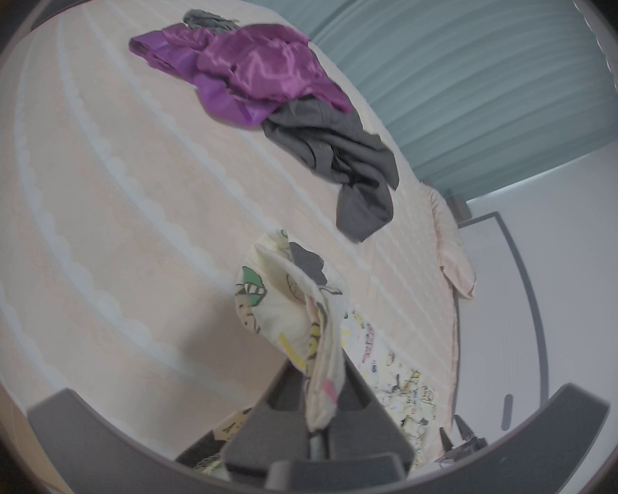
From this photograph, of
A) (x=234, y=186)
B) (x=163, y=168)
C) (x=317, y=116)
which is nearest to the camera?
(x=163, y=168)

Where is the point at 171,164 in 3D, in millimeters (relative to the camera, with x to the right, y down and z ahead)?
(-131, -77, 138)

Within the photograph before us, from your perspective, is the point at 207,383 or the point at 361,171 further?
the point at 361,171

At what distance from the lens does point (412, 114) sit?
993 mm

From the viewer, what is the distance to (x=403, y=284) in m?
0.382

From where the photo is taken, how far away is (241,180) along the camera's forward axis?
0.611 ft

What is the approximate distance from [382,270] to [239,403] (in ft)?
1.009

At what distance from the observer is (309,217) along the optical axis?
0.240 meters

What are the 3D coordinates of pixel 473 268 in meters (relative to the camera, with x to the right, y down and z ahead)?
(0.989, 0.132, 0.843)

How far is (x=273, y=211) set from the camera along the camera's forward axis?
20.3cm

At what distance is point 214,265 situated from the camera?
147 mm

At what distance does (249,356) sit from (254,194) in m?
0.164

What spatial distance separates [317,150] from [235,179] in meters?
0.133

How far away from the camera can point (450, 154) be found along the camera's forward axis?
3.519 ft

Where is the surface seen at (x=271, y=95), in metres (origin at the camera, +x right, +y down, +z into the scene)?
(-0.049, -0.191, 0.186)

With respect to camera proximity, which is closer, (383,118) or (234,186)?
(234,186)

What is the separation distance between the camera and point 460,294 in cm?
81.5

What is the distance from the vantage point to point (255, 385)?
0.444ft

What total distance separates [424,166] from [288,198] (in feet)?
5.000

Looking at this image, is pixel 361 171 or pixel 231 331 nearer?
pixel 231 331

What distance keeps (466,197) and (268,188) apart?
1.837 metres

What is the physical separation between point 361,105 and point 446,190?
118.2 cm

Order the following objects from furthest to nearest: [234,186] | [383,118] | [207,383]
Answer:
1. [383,118]
2. [234,186]
3. [207,383]
